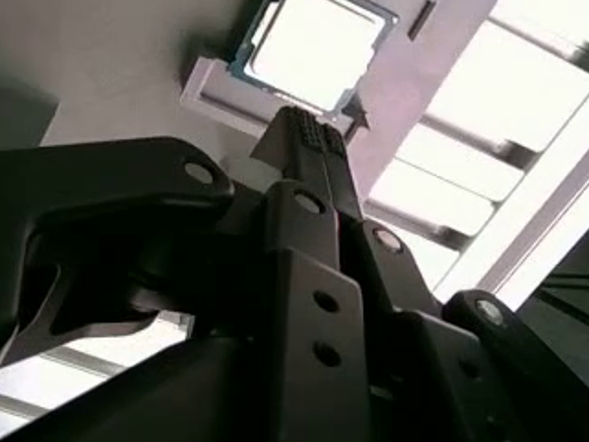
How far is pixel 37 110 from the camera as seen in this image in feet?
0.73

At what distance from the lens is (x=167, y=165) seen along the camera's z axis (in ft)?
0.37

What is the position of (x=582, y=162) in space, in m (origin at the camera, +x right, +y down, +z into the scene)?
(0.102, -0.021, 0.263)

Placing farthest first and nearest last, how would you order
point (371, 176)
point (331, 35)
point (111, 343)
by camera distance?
1. point (111, 343)
2. point (371, 176)
3. point (331, 35)

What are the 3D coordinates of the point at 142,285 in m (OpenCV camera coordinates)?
(-0.023, 0.010, 0.109)

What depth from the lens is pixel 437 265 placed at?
0.935ft

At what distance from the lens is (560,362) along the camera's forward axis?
11.8cm

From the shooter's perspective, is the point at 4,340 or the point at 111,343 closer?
the point at 4,340

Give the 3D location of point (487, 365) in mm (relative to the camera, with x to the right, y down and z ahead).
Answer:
(26, 19, 100)

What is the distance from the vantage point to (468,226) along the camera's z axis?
0.905 ft

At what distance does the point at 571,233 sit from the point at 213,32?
15.5 centimetres

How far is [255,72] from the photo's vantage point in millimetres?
214

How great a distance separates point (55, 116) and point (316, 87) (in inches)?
3.38

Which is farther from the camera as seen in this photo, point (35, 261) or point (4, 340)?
point (35, 261)

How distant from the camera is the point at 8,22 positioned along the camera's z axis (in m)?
0.21

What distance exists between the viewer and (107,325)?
109 millimetres

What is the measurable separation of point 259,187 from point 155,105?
108mm

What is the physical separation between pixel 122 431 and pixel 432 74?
185 millimetres

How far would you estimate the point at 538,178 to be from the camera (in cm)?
26.5

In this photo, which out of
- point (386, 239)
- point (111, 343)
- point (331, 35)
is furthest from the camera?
point (111, 343)

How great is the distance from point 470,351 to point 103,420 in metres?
0.05

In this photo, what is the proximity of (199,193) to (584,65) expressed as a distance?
0.587 ft

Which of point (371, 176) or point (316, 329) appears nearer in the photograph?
point (316, 329)
